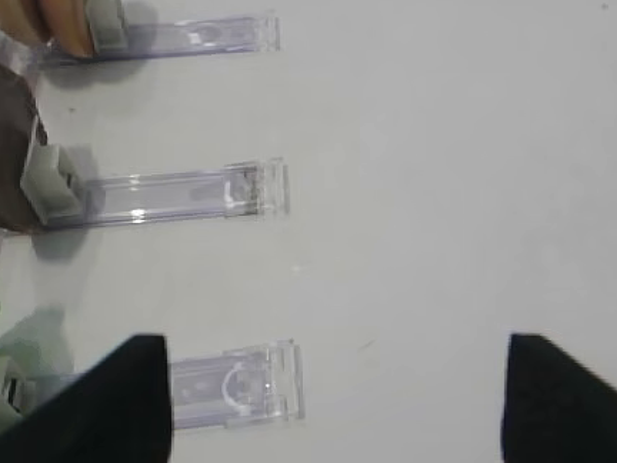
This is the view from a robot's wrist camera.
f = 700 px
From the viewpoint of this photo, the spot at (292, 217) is 403mm away.
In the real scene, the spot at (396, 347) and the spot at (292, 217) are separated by 101mm, point to point.
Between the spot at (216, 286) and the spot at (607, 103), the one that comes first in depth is the spot at (216, 286).
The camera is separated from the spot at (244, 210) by 409mm.
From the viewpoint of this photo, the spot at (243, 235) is 399mm away.
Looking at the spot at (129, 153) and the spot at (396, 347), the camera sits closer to the spot at (396, 347).
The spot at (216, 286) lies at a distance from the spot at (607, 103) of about 273mm.
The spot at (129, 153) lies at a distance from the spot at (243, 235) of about 101mm.
